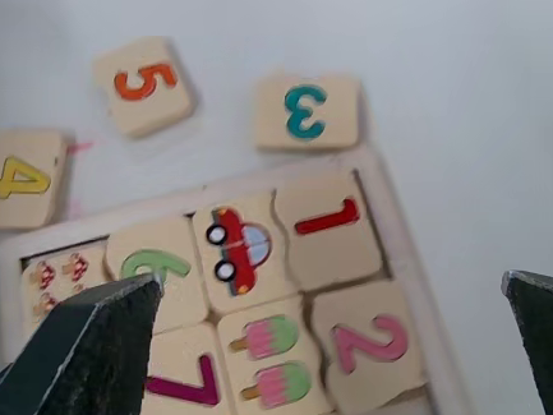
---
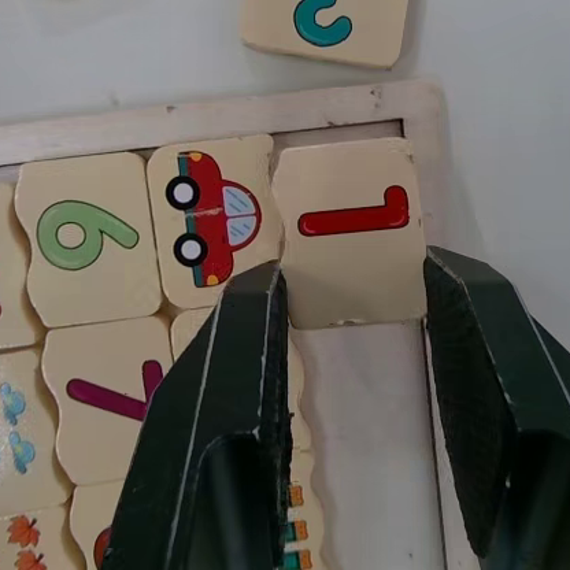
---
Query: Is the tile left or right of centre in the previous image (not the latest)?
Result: right
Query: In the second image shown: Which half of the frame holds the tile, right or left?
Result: left
